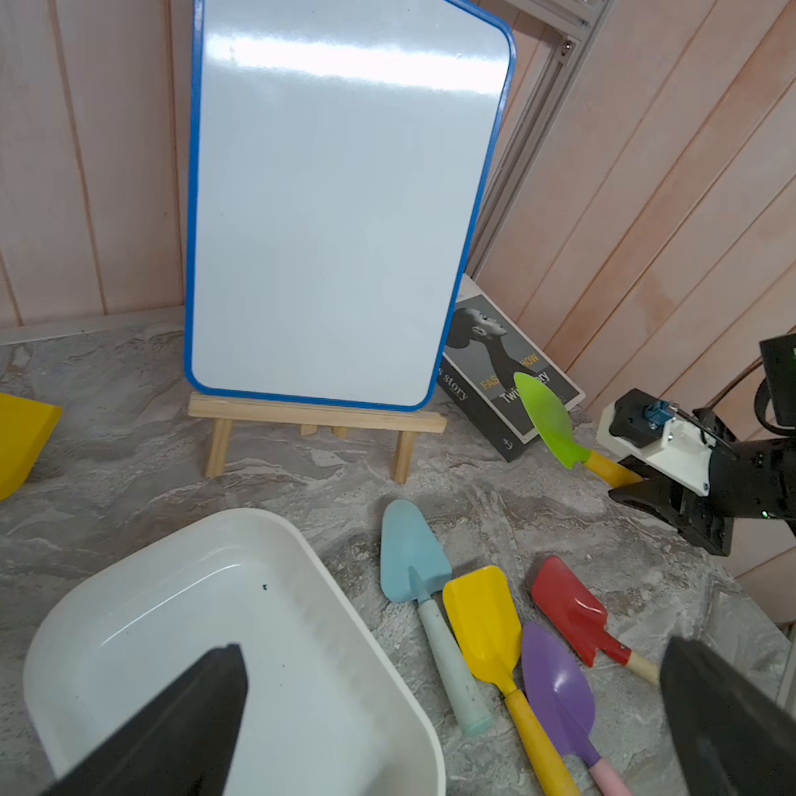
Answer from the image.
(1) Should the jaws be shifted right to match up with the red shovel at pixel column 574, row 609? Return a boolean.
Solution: True
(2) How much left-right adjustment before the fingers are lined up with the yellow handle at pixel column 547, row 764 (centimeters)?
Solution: 7.5 to the right
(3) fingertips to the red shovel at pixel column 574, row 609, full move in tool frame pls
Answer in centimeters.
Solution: 12.7 to the right, 30.1 down, 26.6 forward
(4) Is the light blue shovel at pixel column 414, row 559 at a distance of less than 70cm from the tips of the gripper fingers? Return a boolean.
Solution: True
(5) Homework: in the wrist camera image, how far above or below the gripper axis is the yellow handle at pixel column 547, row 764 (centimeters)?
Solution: 31.0 down
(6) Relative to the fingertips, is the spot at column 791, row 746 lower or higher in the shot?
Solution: Lower
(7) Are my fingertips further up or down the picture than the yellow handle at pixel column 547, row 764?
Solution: Up
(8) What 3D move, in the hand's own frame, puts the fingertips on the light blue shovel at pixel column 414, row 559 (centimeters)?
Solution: 3.7 to the left, 22.8 down, 25.8 forward
